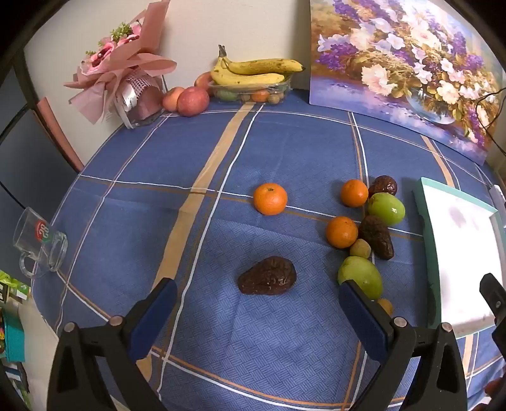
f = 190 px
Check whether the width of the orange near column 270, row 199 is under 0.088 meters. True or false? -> True.
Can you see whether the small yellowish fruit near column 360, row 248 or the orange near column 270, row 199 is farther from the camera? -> orange
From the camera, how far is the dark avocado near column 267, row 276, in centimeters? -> 16.6
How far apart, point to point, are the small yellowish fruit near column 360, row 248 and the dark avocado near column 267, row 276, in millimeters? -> 98
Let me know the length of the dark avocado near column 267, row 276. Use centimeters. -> 5.3
